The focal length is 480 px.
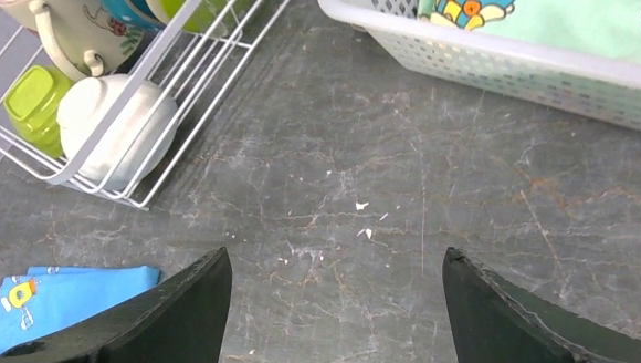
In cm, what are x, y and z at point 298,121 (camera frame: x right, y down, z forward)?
(-1.9, -5.6, 45.4)

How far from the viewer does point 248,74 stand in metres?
0.513

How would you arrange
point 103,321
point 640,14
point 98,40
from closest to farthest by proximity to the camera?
1. point 103,321
2. point 640,14
3. point 98,40

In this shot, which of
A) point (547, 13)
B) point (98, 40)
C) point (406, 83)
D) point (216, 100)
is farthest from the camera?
point (98, 40)

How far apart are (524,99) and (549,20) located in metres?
0.063

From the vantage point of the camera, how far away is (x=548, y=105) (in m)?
0.358

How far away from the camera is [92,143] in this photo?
0.377m

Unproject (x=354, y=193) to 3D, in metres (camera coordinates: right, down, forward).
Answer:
(0.028, 0.010, 0.393)

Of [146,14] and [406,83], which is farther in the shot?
[146,14]

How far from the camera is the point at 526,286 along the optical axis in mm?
307

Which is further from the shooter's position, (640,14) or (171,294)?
(640,14)

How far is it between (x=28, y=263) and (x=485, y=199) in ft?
1.538

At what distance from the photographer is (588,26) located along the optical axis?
1.138ft

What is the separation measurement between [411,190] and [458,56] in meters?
0.105

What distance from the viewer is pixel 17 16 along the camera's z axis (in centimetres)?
50.0

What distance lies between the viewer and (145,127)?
1.452ft

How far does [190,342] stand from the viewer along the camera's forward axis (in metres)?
0.107

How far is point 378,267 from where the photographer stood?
355 mm

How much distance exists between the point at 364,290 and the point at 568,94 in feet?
0.642

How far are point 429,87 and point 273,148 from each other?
15.1 cm

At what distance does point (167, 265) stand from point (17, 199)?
262 millimetres

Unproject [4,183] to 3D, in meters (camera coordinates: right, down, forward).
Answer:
(-0.385, 0.003, 0.599)

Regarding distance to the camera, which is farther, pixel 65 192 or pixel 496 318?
pixel 65 192
